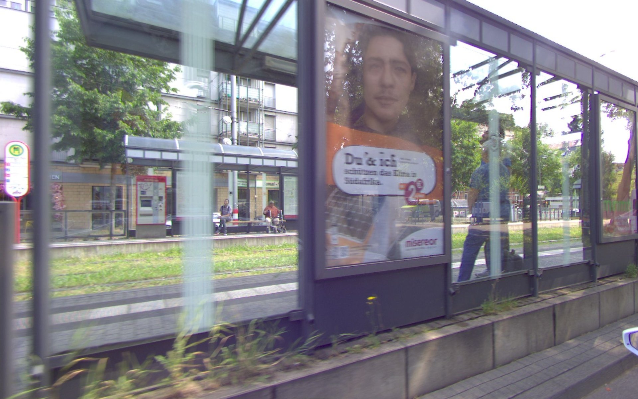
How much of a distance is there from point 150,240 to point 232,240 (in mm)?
2330

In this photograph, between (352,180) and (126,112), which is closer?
(352,180)

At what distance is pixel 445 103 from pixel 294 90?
138 centimetres

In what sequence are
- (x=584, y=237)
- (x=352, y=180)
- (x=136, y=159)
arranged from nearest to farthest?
(x=352, y=180) → (x=584, y=237) → (x=136, y=159)

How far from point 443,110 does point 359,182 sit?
1.02 meters

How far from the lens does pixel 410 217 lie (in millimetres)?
2660

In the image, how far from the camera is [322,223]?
2.22 m

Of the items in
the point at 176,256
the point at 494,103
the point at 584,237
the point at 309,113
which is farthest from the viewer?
the point at 176,256

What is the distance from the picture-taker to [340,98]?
2.26 meters

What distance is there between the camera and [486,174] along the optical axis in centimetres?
327

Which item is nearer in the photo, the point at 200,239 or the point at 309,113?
the point at 309,113

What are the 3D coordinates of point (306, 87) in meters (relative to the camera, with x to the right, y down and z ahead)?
(-0.09, -0.72, 2.15)

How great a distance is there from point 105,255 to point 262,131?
858 inches

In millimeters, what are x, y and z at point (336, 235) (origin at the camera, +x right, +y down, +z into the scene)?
(106, 224, 2281)

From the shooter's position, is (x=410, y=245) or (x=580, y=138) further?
(x=580, y=138)

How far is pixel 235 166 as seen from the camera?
1303 centimetres

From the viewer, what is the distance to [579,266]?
4146 millimetres

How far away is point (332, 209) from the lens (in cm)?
226

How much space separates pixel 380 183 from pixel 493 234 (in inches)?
62.1

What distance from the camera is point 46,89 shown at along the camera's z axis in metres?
1.45

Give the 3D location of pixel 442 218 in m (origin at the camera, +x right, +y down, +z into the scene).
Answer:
(1.01, 0.13, 2.74)

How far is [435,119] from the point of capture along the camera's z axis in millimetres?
2715

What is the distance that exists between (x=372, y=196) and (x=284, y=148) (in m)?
28.0
